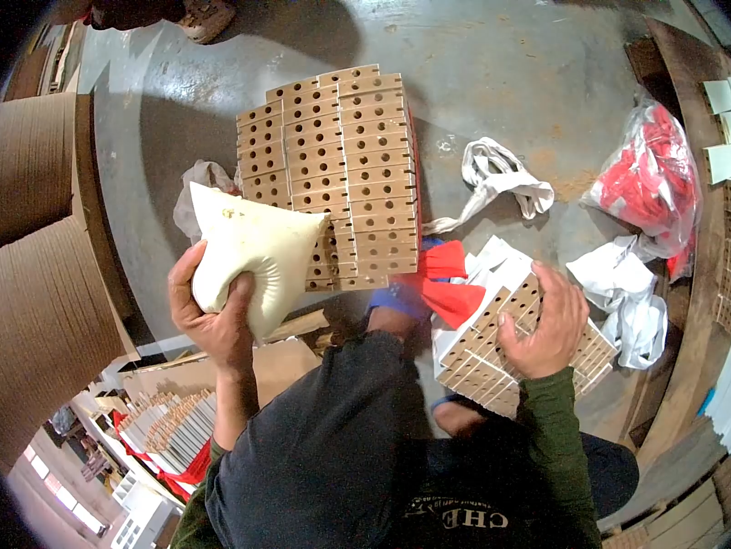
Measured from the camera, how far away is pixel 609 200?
1.028ft

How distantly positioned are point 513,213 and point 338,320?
0.355m

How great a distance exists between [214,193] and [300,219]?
0.078 m

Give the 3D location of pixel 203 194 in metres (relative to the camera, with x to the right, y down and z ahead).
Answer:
(-0.121, -0.059, 0.177)

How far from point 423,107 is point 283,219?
31.6 cm

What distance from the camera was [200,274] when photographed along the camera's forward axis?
19.0 cm

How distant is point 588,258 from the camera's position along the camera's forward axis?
0.388m

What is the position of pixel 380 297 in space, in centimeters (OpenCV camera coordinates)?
(2.4, 3.8, 45.9)

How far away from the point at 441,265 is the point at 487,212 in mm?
171

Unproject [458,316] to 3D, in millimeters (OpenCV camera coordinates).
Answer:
(108, 48, 312)

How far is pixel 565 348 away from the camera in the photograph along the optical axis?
0.245 metres

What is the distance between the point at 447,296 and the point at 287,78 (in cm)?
45.5

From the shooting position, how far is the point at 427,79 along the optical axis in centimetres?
36.2

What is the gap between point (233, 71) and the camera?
410 millimetres

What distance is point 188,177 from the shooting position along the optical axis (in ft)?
1.410

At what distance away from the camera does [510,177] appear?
35.5 centimetres

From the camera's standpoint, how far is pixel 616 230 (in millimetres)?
360
